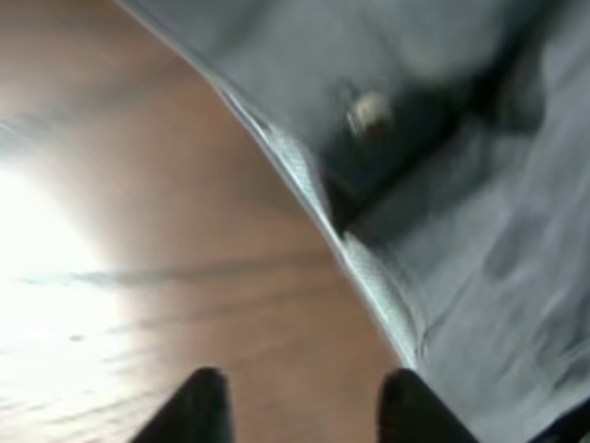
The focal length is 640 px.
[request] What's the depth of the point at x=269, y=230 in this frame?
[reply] 20 centimetres
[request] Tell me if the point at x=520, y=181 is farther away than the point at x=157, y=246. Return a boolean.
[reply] true
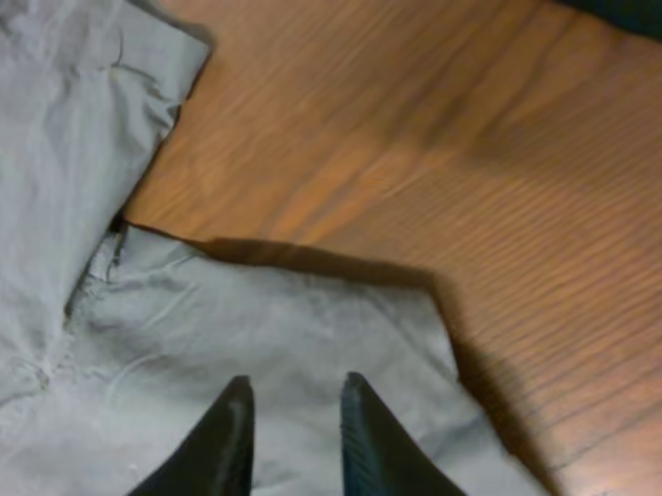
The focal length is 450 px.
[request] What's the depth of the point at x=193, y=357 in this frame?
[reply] 30 centimetres
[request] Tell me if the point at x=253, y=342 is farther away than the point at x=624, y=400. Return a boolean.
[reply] true
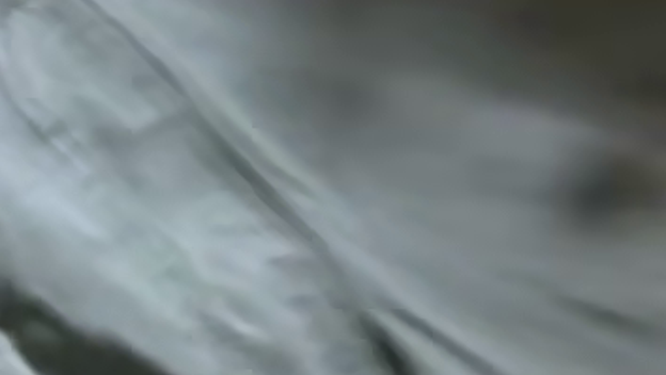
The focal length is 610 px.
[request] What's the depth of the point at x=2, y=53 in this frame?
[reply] 16 centimetres
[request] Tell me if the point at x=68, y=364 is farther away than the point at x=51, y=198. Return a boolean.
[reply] true
